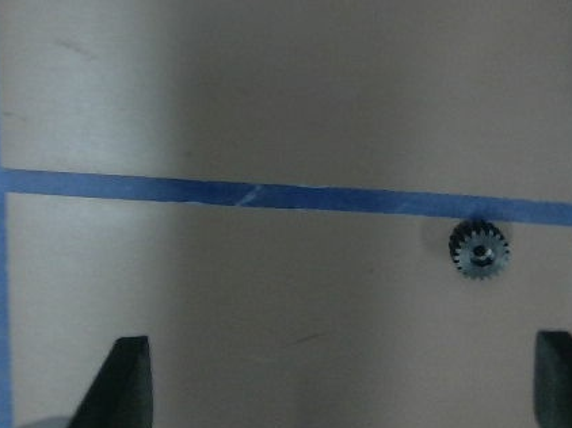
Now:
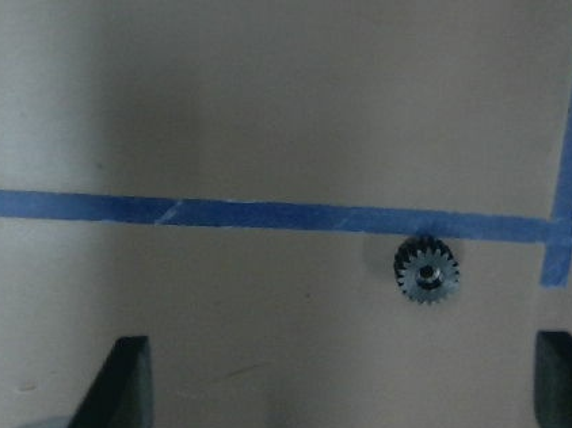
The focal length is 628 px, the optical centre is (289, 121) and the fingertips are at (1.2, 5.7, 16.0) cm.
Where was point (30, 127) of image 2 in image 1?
[127, 119]
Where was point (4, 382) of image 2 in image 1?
[98, 345]
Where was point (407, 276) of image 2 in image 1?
[462, 254]
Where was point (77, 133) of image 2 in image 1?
[168, 123]
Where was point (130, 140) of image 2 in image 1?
[215, 129]
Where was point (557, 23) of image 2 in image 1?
out of view
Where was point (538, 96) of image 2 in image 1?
out of view
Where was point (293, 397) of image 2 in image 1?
[355, 363]
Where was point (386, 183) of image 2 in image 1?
[443, 171]
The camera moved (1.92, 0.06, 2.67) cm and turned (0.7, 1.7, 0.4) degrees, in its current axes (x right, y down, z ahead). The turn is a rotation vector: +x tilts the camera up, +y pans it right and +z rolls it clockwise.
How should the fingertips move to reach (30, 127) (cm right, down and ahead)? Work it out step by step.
In image 1: (127, 119)
Lens distortion: small
Without the rotation = (127, 119) rotated by (-0.7, -1.7, -0.4) degrees = (107, 128)
Shift in x = 107 - 30 = 77 px
Pixels from centre = 107 - 289 = -182 px
Depth = (focal length * move right - pixels from centre * move ahead) / shift = (628 * 1.92 - (-182) * 2.67) / 77 = (1205.76 - (-485.94)) / 77 = 1691.7 / 77 = 22.0 cm
Right of the camera = (x - centre x) * depth / focal length = (30 - 289) * 22.0 / 628 = -9.1 cm
Down from the camera = (y - centre y) * depth / focal length = (127 - 121) * 22.0 / 628 = 0.2 cm
From the fingertips = (right, down, depth) - fingertips = (-9.1, 0.2, 22.0) - (1.2, 5.7, 16.0) = (-10.3, -5.5, 6.0) cm
Between the fingers? no
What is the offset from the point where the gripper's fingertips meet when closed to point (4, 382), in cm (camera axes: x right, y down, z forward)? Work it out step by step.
In image 1: (98, 345)
Lens distortion: small
Without the rotation = (98, 345) rotated by (-0.7, -1.7, -0.4) degrees = (78, 357)
Shift in x = 78 - 4 = 74 px
Pixels from centre = 78 - 289 = -211 px
Depth = (focal length * move right - pixels from centre * move ahead) / shift = (628 * 1.92 - (-211) * 2.67) / 74 = (1205.76 - (-563.37)) / 74 = 1769.13 / 74 = 23.9 cm
Right of the camera = (x - centre x) * depth / focal length = (4 - 289) * 23.9 / 628 = -10.8 cm
Down from the camera = (y - centre y) * depth / focal length = (382 - 121) * 23.9 / 628 = 9.9 cm
From the fingertips = (right, down, depth) - fingertips = (-10.8, 9.9, 23.9) - (1.2, 5.7, 16.0) = (-12.0, 4.2, 7.9) cm
Between the fingers? no
